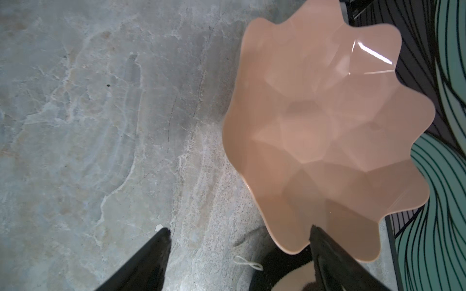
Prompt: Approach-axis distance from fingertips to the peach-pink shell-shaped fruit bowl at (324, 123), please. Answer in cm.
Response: 17.3 cm

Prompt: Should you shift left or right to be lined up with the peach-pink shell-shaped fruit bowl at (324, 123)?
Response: right

